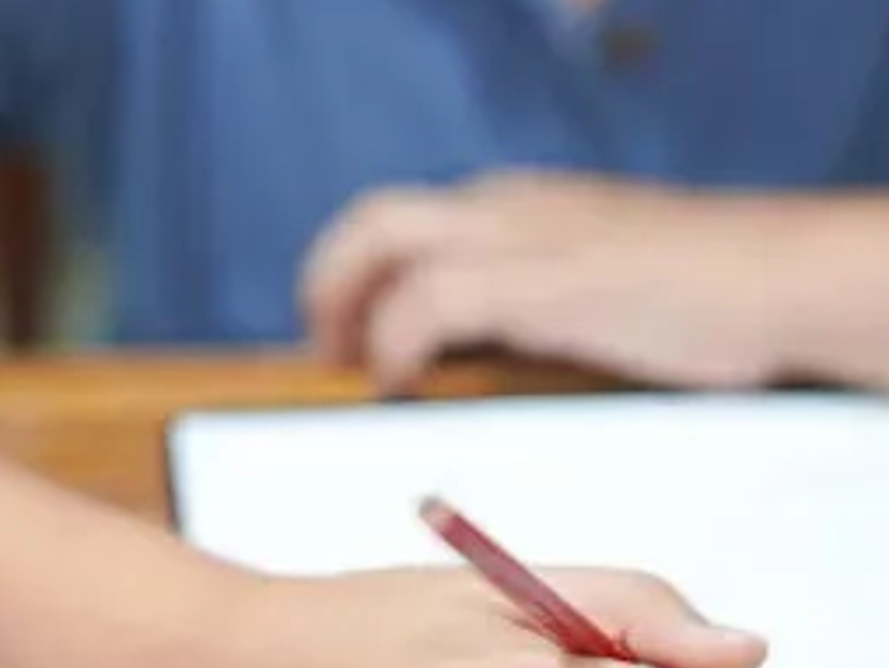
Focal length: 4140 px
closest to cam between the red pen and the surface at (211, 498)?
red pen

Judging by depth only, is the surface at (435, 389) nearer to the viewer than the surface at (162, 652)? Answer yes or no.
No.

Please report the distance between the lens and the surface at (729, 361). Report lengths in centimeters.
102.5

Determine the distance from the surface at (729, 361) to the red pen at (523, 585). Report lengths in centimeters.
22.1

How far is it from the surface at (211, 498) over to the surface at (435, 389) (centimeters)?
8.7

